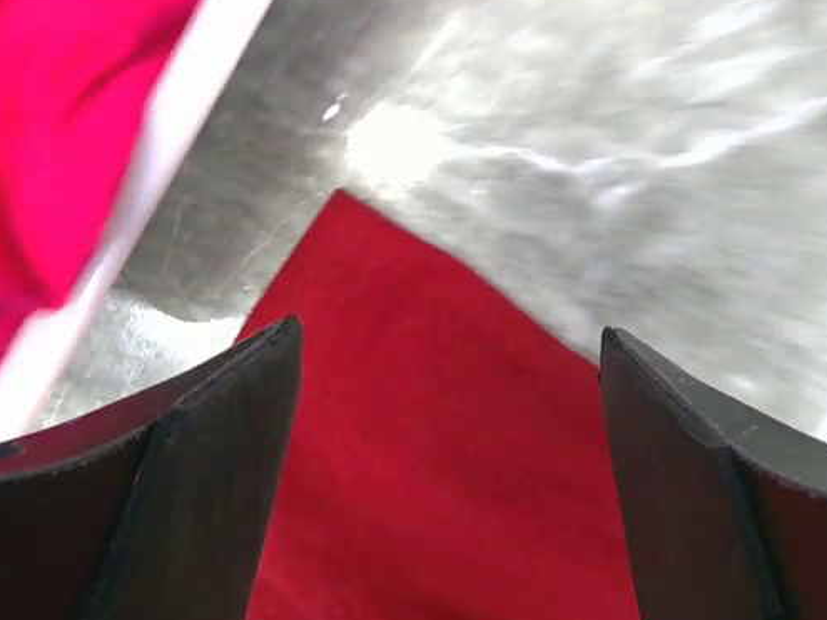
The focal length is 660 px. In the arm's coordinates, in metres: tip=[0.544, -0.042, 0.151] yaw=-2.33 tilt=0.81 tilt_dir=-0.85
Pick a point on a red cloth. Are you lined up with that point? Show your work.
Red cloth: pixel (446, 525)
Spot straight below the gripper: (436, 282)
Gap right in the picture: about 0.006 m
Gap up in the picture: about -0.108 m
Picture right, in the arm's axes = (cos(yaw), sin(yaw)) = (cos(-2.33), sin(-2.33)) = (-0.688, -0.725)
Picture up, in the arm's axes = (-sin(yaw), cos(yaw)) = (0.725, -0.688)
Move = gap right * picture right + gap up * picture up = 0.006 * (-0.688, -0.725) + (-0.108) * (0.725, -0.688) = (-0.082, 0.070) m
Goal = tip + move = (0.544, -0.042) + (-0.082, 0.070) = (0.462, 0.028) m
Length of the move = sqrt((-0.082)^2 + 0.070^2) = 0.108 m
Lined up (within 0.02 m)? 0.108 >= 0.02, so no
